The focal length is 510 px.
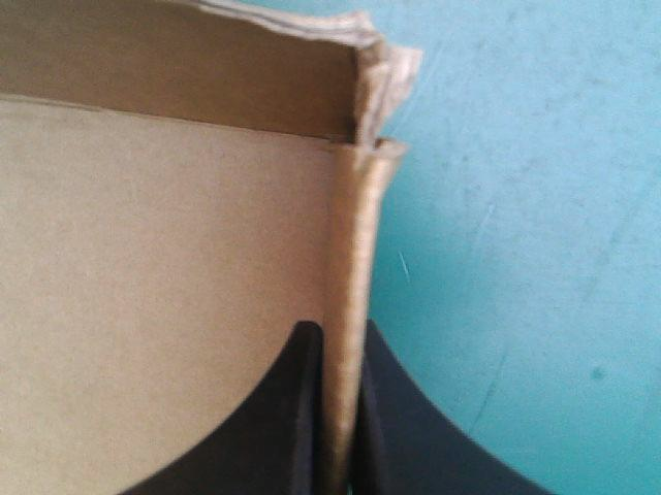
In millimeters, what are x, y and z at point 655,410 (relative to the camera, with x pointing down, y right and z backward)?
(65, 113, -178)

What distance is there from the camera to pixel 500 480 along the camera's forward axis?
0.205ft

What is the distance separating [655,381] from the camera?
0.581ft

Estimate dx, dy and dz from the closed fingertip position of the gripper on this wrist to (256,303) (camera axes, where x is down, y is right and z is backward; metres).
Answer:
(-0.004, -0.027, -0.058)

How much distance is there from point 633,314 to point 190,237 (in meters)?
0.154

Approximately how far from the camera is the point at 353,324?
95 mm

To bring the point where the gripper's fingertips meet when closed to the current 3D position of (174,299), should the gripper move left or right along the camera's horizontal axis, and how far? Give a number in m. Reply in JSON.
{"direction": "left", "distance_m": 0.057}

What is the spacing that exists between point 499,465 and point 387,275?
4.56 inches

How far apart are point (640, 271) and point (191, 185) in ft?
0.509

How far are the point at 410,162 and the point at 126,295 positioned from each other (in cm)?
11.1

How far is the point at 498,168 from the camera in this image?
6.84 inches

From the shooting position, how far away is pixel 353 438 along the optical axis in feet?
0.307

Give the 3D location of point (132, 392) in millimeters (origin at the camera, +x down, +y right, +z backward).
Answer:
(62, -72, -189)

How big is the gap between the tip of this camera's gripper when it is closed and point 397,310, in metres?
0.065

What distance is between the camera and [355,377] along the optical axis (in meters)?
0.092

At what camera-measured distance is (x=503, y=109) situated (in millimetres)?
171

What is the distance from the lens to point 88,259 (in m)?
0.183

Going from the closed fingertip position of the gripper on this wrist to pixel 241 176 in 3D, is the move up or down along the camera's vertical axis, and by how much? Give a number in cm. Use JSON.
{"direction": "up", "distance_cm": 4.8}

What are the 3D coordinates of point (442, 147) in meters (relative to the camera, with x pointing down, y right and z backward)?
(-0.026, 0.039, -0.175)

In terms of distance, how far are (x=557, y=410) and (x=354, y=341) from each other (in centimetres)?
12.4

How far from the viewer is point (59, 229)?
18.3 cm

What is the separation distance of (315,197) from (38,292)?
0.107 metres
